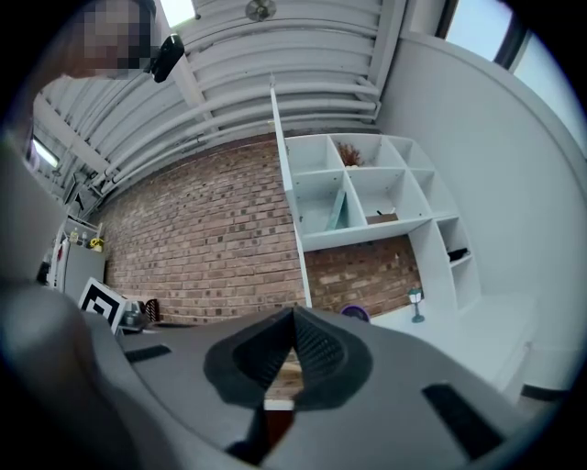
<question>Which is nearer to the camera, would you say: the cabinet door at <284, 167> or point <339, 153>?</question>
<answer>The cabinet door at <284, 167></answer>
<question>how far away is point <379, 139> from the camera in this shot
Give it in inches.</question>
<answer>30.0 in</answer>
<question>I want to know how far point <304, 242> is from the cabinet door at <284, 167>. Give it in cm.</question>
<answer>38.8 cm</answer>
